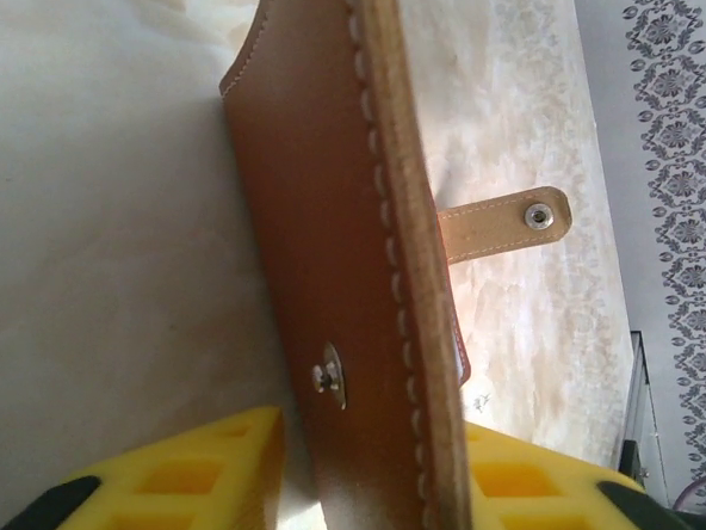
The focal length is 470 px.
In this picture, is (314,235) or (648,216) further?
(648,216)

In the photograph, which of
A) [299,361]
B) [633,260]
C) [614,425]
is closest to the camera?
[299,361]

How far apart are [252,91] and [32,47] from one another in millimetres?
36

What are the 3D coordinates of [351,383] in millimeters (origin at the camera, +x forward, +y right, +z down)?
(73, 0, 18)

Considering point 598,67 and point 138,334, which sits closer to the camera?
point 138,334

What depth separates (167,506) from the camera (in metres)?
0.058

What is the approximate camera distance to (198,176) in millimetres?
99

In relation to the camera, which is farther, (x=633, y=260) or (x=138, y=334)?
(x=633, y=260)

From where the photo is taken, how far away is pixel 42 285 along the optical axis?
0.073 meters

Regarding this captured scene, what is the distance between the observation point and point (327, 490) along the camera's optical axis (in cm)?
10.5

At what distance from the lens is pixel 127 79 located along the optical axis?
0.088m

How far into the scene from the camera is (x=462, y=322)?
197 millimetres

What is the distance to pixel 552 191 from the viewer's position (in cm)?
17.4

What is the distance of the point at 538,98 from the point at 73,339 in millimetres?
342

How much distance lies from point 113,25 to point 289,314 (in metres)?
0.065

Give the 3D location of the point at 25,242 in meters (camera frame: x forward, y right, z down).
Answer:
(0.072, -0.051, -0.003)

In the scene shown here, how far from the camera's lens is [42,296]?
7.3 centimetres

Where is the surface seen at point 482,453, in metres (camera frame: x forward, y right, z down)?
(0.072, 0.020, 0.029)

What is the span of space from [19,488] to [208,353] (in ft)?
0.124

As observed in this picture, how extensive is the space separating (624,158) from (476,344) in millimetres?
496

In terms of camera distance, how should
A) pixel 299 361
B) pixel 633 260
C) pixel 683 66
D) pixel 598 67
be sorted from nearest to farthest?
pixel 299 361, pixel 683 66, pixel 598 67, pixel 633 260

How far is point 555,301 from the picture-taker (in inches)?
12.41

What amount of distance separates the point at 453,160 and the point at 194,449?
0.168 meters
